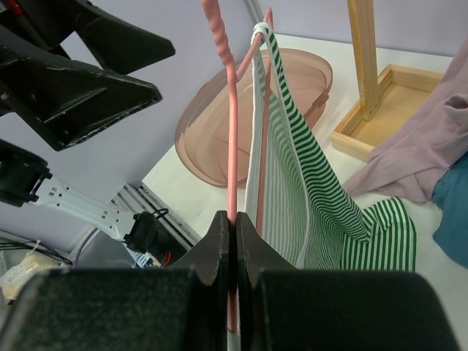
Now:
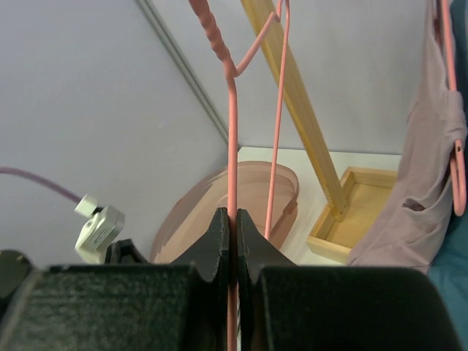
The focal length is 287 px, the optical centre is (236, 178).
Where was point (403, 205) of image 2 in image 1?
[445, 103]
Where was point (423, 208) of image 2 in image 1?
[466, 106]
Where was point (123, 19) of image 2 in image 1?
out of view
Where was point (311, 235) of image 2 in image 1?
[336, 130]
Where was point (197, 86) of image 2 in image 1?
out of view
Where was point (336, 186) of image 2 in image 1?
[373, 83]
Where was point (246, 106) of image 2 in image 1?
out of view
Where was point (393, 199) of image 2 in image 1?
[431, 101]
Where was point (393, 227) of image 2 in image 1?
[423, 129]
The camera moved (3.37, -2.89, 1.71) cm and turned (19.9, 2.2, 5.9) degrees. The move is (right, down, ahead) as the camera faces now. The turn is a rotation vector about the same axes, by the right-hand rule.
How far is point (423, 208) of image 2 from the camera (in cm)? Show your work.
Same point in image 1: (466, 106)
Lens distortion: small
Without the rotation = (466, 106) rotated by (-19.9, -2.2, -5.9) degrees = (437, 186)
Parallax in y = 186 - 208 = -22 px
Pixels from centre = 186 - 178 = 8 px
Depth = (focal length * move down - pixels from centre * move ahead) / parallax = (287 * (-2.89) - 8 * 1.71) / (-22) = (-829.43 - 13.68) / (-22) = -843.11 / (-22) = 38.3 cm
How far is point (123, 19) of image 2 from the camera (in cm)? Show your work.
Same point in image 1: out of view, so can't triangulate
Depth ≈ 79.5 cm
